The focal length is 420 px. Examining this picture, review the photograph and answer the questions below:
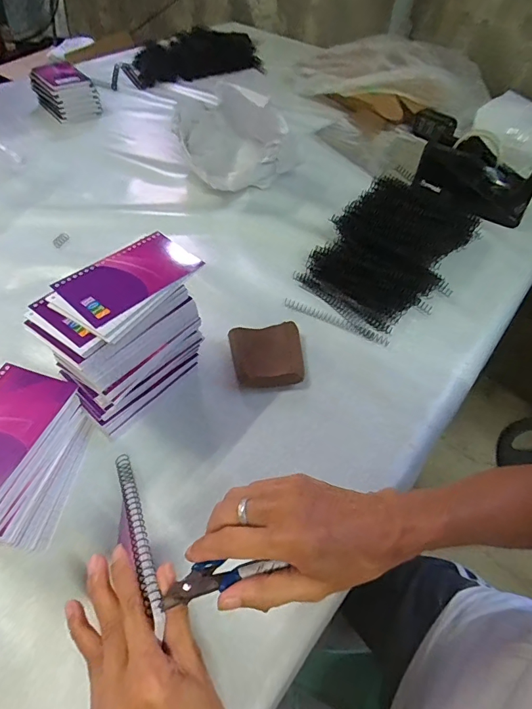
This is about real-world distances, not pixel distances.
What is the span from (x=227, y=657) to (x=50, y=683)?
134mm

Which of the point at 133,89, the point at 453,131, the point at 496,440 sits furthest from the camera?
the point at 496,440

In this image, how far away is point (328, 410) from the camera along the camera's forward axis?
0.491 metres

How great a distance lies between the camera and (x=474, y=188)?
29.60 inches

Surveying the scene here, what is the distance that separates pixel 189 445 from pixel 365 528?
233 mm

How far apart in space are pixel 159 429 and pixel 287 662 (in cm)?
24.7

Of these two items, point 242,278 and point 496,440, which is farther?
point 496,440

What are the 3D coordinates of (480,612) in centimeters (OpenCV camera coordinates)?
(23.3, 28.1, 45.9)

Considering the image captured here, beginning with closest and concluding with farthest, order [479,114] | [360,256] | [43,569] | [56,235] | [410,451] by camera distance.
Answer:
[43,569], [410,451], [360,256], [56,235], [479,114]

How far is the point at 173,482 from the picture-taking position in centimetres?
42.7

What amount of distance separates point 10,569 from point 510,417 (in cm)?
156.4

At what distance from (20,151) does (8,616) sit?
79.9 cm

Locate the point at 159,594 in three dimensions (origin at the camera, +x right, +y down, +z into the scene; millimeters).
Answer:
(-66, 149, 262)

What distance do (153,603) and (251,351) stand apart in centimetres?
29.9

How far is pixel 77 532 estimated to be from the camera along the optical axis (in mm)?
397

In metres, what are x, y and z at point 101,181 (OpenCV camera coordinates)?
(-0.304, -0.319, 0.778)

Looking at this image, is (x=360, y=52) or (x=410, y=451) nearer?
(x=410, y=451)

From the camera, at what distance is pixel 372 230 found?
63.0cm

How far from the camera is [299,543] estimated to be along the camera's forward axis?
255mm

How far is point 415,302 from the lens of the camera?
0.613 metres

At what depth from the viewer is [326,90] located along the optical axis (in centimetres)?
103.0

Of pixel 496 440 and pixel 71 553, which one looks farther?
pixel 496 440

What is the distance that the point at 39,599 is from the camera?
357mm
